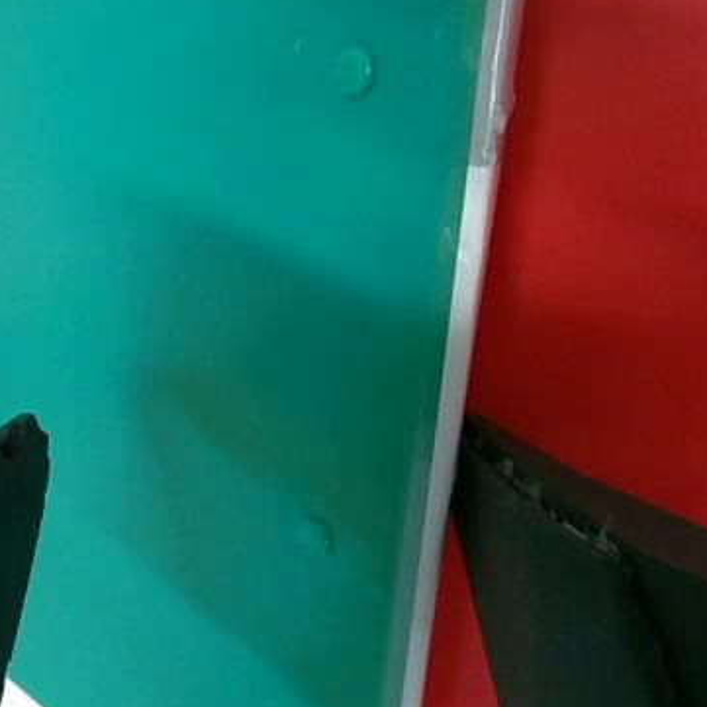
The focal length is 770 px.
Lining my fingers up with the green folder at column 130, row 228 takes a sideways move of 1.0 in left.
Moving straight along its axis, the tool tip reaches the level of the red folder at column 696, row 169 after 0.4 in.
